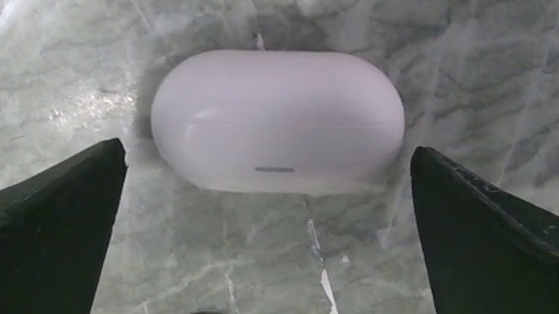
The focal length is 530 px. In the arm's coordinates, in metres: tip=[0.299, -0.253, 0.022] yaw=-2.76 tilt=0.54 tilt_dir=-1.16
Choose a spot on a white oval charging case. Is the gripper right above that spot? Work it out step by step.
White oval charging case: pixel (245, 122)
Spot straight below the gripper: (267, 155)
Offset right in the image ≈ -0.004 m
Offset up in the image ≈ 0.015 m
Image right, in the arm's axes = (cos(yaw), sin(yaw)) = (cos(-2.76), sin(-2.76)) = (-0.928, -0.372)
Image up, in the arm's axes = (-sin(yaw), cos(yaw)) = (0.372, -0.928)
Move = offset right × image right + offset up × image up = -0.004 × (-0.928, -0.372) + 0.015 × (0.372, -0.928) = (0.009, -0.012) m
New position = tip + move = (0.299, -0.253) + (0.009, -0.012) = (0.308, -0.265) m
Distance to move = √(0.009² + (-0.012)²) = 0.015 m
Lined up (within 0.02 m)? 0.015 < 0.02, so yes
